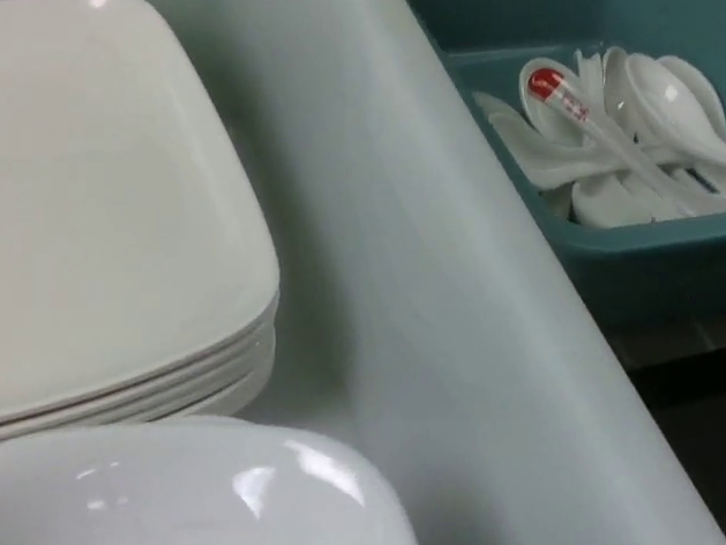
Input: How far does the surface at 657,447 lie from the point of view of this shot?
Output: 10.0 inches
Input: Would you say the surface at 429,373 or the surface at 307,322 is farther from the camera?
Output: the surface at 307,322
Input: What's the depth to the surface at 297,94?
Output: 18.3 inches
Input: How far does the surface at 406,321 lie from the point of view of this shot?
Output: 14.6 inches
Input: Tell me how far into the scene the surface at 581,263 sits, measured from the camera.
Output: 16.4 inches
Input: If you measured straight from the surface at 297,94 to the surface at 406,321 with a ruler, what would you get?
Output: 5.6 inches
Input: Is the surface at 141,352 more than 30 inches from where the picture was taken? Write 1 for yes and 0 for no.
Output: 0
